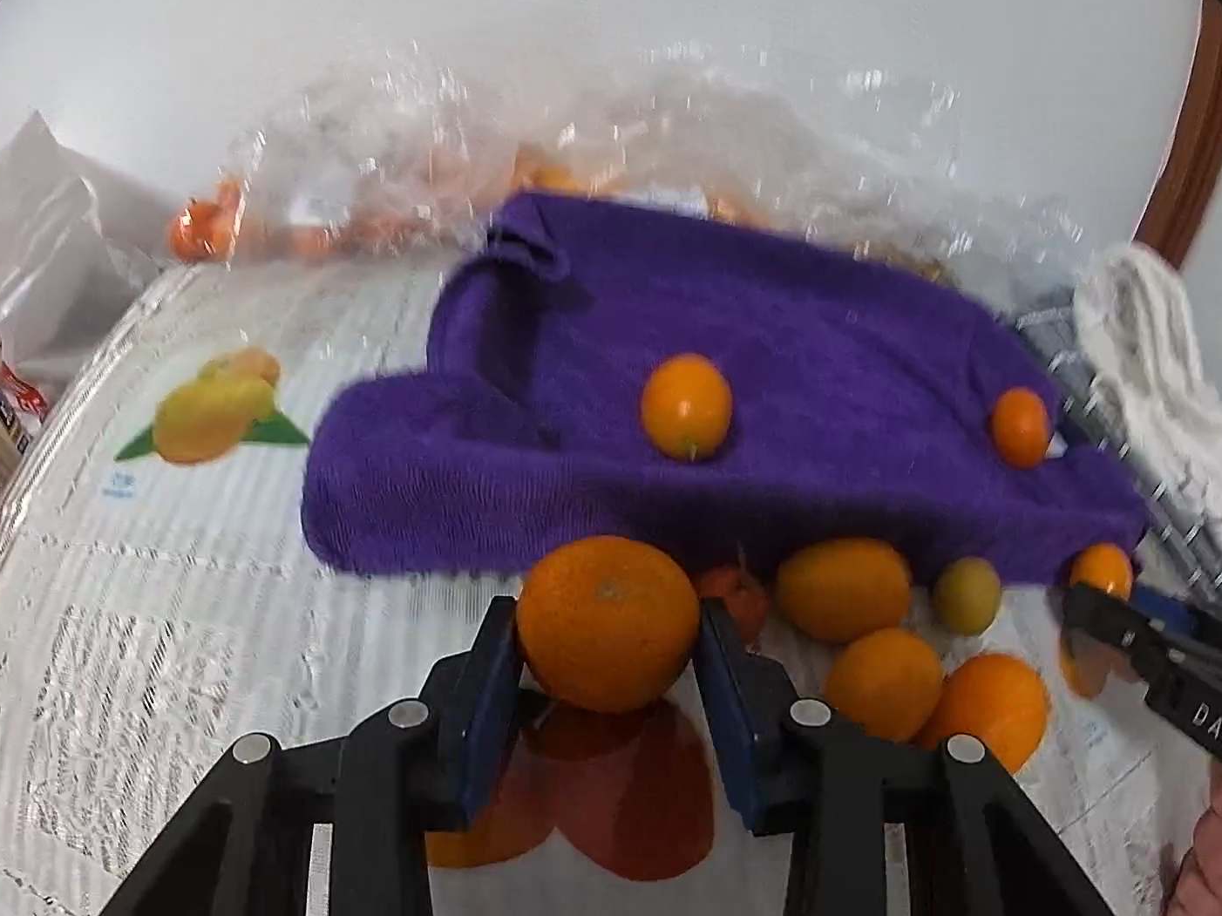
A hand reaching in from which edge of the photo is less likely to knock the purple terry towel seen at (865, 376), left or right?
left
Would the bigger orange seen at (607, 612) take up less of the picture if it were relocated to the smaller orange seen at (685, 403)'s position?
yes
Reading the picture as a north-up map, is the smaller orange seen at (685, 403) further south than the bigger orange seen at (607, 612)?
no
